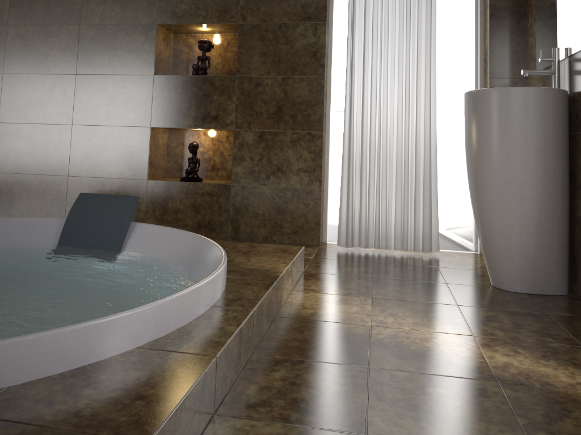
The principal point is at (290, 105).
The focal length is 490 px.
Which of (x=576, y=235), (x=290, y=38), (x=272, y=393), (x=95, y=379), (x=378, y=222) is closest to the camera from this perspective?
(x=95, y=379)

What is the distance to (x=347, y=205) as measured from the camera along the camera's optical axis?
2977mm

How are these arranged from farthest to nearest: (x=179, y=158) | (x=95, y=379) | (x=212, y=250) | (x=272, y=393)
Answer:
(x=179, y=158), (x=212, y=250), (x=272, y=393), (x=95, y=379)

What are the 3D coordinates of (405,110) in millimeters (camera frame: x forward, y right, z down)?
(2994, 705, 36)

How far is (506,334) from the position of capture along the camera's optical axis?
5.40 ft

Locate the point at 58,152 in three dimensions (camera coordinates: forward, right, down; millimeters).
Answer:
(3429, -1621, 334)

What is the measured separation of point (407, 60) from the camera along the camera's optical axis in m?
3.02

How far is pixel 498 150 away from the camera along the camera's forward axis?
7.05 ft

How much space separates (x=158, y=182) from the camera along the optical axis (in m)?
3.28

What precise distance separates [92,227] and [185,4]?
5.36 ft

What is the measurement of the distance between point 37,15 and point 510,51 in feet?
10.6

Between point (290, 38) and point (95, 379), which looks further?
point (290, 38)

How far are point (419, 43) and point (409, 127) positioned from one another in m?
0.52

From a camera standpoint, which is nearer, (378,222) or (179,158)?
(378,222)

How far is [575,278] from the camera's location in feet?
6.99

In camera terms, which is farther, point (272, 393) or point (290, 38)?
point (290, 38)

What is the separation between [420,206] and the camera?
2945mm

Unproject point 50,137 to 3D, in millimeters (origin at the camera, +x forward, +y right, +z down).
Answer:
(3451, -1691, 229)

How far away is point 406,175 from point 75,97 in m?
2.31

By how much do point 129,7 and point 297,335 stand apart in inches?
103

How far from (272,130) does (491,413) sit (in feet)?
7.20

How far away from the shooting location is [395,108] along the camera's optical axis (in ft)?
9.97

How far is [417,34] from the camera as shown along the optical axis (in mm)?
3031
